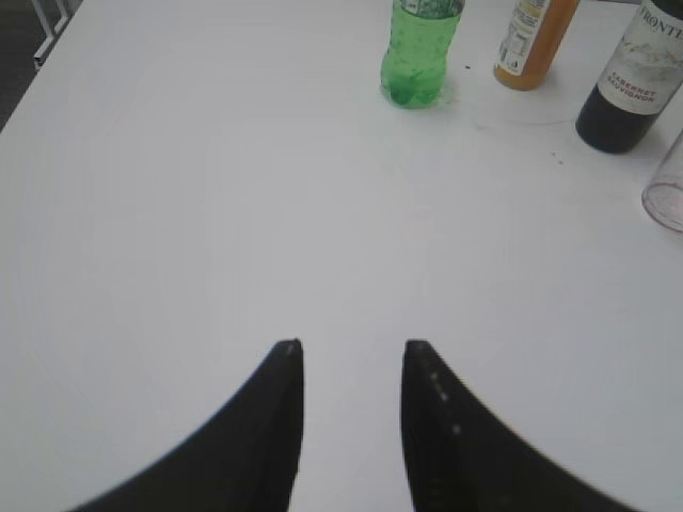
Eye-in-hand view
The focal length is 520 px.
Two claims: the red wine near column 641, row 79 is to the left of the green soda bottle near column 423, row 24, or the red wine near column 641, row 79 is to the right of the green soda bottle near column 423, row 24, from the camera's view. Which direction appears in the true claim: right or left? right
A crop window is centered on the green soda bottle near column 423, row 24. To re-center it on the red wine near column 641, row 79, which way should it slide, right or left? right
